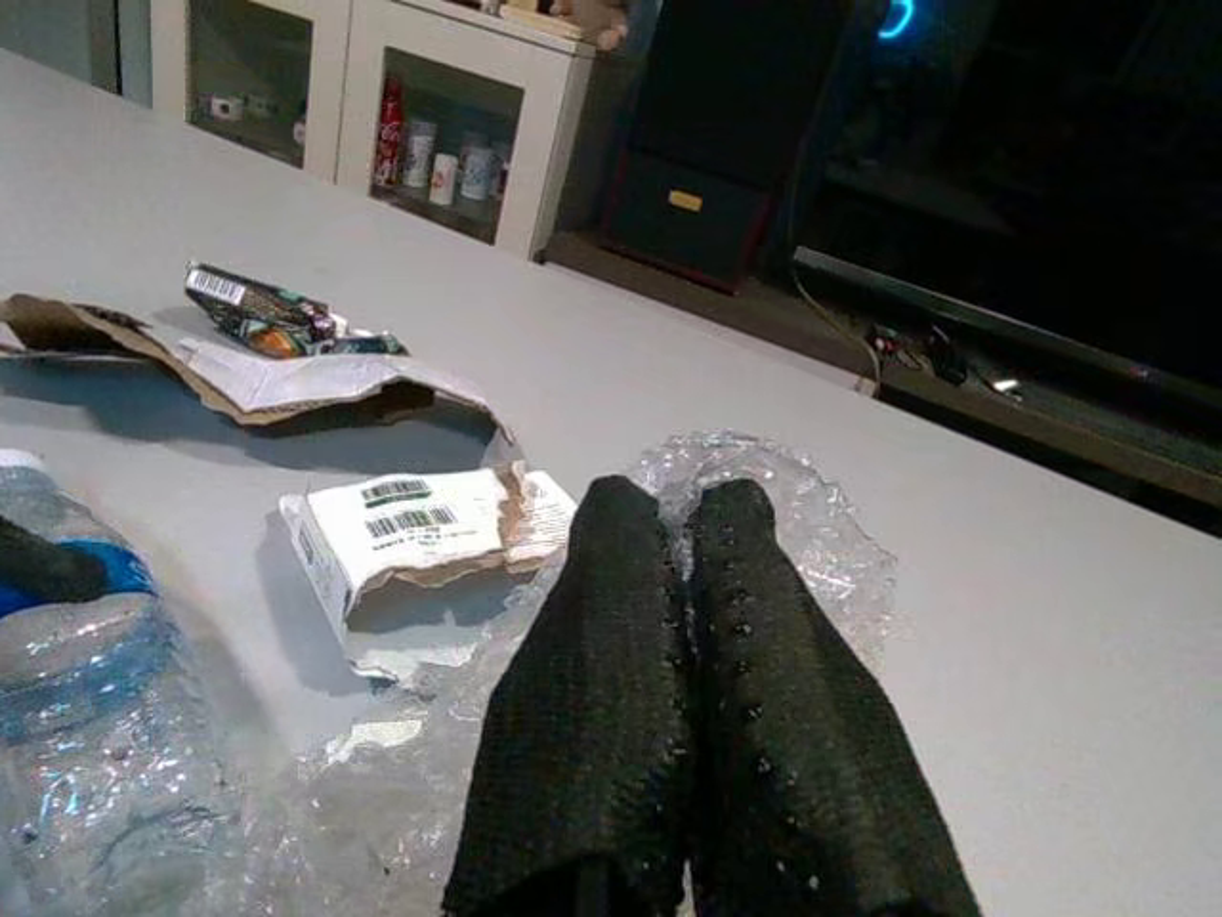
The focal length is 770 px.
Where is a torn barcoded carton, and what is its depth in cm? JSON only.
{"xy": [411, 545], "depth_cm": 25.7}
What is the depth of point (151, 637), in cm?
19.8
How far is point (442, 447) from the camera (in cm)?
38.6
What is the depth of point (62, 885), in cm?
15.8
